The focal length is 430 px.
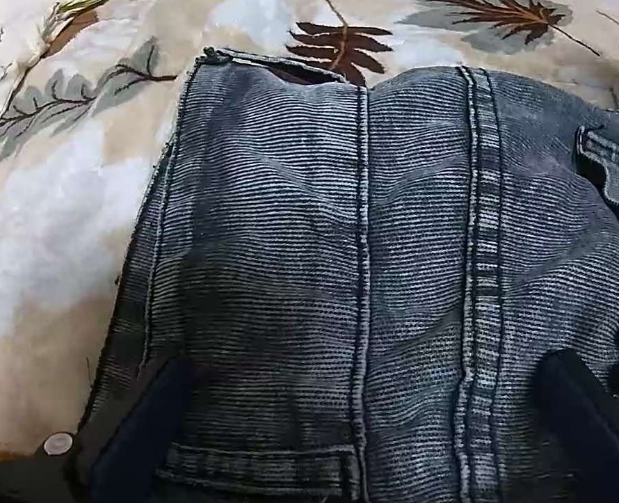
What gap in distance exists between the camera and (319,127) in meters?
0.130

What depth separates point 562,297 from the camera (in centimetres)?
9.7

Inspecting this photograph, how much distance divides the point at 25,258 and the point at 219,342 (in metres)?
0.093

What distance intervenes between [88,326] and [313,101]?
0.351ft

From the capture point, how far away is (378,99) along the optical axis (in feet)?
0.440

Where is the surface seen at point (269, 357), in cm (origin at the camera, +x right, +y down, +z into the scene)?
(-1.0, 2.6, 10.3)

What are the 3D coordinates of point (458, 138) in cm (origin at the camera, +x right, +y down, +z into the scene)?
(4.6, -3.5, 12.4)

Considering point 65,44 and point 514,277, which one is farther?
point 65,44

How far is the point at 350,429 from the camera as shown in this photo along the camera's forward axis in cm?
9.3

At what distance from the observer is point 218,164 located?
0.130 m

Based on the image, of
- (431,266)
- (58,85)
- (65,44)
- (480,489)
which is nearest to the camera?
(480,489)

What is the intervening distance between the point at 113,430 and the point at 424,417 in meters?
0.068

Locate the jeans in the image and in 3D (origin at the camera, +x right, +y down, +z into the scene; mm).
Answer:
(435, 312), at (31, 15, 102)

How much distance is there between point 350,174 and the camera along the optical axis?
4.81 inches

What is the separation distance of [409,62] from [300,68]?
0.281 feet

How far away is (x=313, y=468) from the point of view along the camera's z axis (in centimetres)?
9.0

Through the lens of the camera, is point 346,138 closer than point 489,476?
No

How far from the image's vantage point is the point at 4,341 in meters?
0.122
